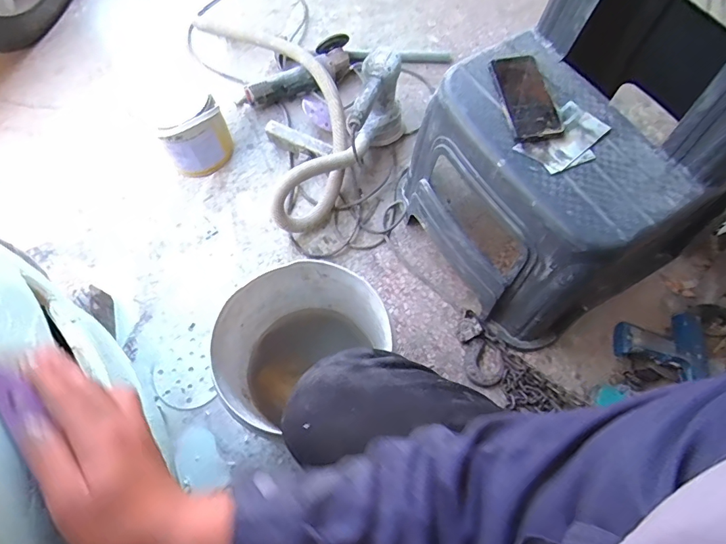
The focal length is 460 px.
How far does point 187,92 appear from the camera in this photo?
1.216m

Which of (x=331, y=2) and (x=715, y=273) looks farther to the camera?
(x=331, y=2)

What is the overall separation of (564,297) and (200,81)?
3.459 feet

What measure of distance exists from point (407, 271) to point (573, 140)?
1.350 ft

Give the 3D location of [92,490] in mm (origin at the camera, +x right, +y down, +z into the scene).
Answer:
(-190, 154, 317)

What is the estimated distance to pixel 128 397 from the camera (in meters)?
0.411

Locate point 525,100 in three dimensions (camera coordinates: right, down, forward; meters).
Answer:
(0.253, -0.267, 0.737)

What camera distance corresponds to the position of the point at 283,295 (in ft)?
2.561

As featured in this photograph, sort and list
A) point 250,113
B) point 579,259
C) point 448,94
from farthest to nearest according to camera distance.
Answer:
point 250,113 > point 448,94 > point 579,259

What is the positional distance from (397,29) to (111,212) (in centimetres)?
90.6

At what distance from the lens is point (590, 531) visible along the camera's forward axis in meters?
0.247

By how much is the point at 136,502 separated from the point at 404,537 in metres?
0.192

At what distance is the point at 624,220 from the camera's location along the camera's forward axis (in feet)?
2.125

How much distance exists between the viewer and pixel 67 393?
352mm

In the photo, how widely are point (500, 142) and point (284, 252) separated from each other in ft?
1.651

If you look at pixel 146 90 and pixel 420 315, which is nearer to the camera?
pixel 420 315

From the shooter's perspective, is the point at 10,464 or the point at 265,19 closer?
the point at 10,464

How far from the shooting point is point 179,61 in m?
1.281

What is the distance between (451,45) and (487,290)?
0.792 meters

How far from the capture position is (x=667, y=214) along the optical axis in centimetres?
64.1

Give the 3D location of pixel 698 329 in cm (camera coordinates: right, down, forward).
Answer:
(59.9, 10.4, 84.5)

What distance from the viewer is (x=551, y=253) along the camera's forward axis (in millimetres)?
692

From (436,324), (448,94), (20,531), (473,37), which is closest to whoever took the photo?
(20,531)
